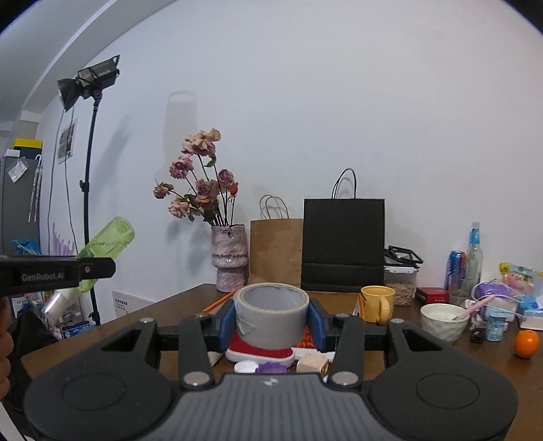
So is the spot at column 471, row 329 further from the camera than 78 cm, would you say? no
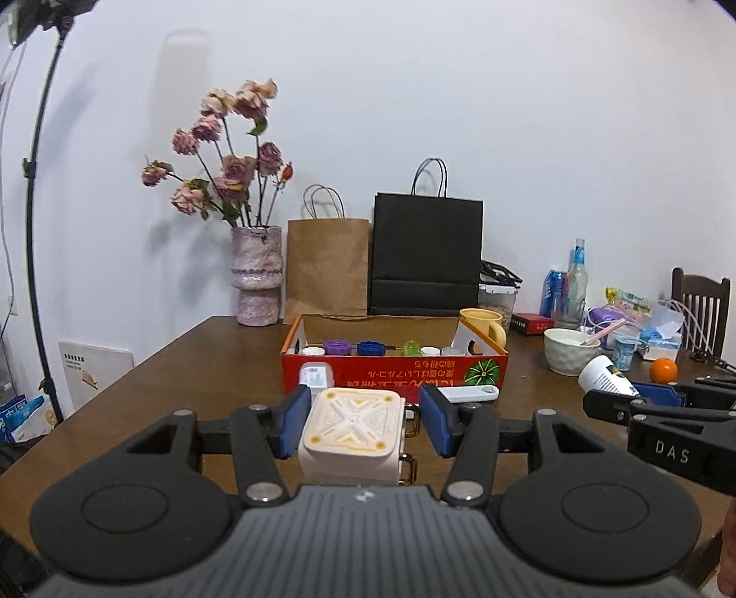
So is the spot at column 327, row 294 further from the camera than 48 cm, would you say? yes
